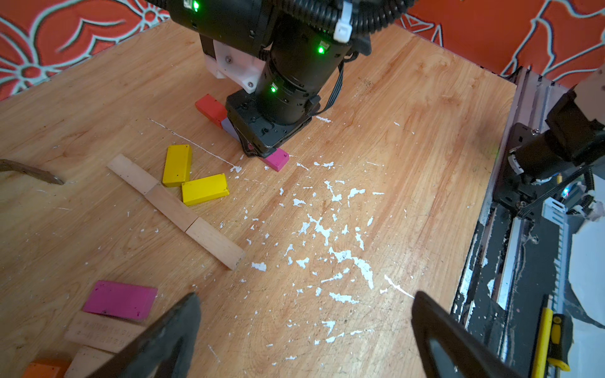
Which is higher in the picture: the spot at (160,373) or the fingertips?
The fingertips.
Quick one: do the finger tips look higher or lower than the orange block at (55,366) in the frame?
Higher.
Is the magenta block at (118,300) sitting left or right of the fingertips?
Left.
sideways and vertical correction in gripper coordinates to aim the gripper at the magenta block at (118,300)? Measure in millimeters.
Left: 204 millimeters, then down: 123 millimeters.
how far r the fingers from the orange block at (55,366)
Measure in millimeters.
292 millimeters.
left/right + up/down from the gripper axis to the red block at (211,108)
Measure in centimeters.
Left: 16.1 centimeters, then up: 3.1 centimeters.
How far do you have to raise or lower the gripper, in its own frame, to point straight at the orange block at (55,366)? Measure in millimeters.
Down: 154 millimeters.
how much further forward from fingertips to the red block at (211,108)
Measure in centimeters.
31.2 centimeters.
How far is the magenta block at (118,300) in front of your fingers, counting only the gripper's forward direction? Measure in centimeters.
8.9 centimeters.
